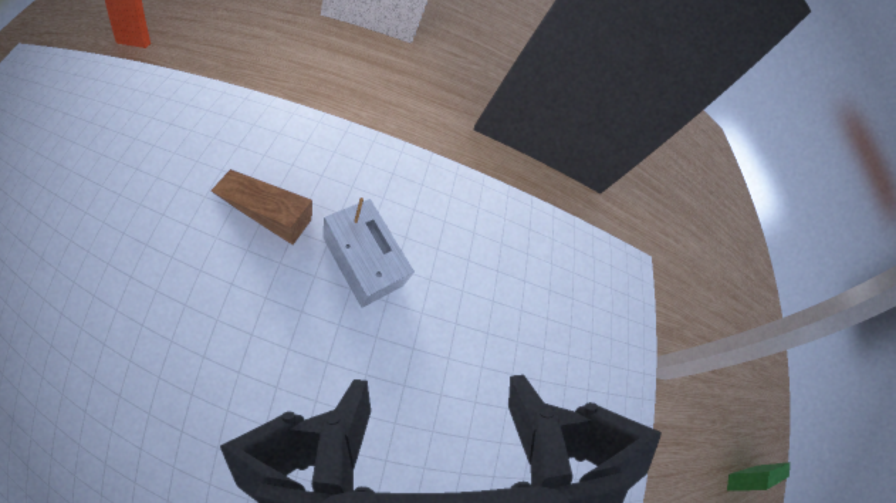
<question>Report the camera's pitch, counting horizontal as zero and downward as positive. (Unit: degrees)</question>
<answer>58</answer>
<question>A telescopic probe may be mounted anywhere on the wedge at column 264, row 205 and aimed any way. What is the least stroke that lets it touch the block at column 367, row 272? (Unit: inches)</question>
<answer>1.0</answer>
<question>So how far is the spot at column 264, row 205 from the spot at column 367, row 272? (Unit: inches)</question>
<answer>5.9</answer>
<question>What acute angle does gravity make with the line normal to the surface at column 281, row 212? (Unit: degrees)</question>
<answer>19</answer>
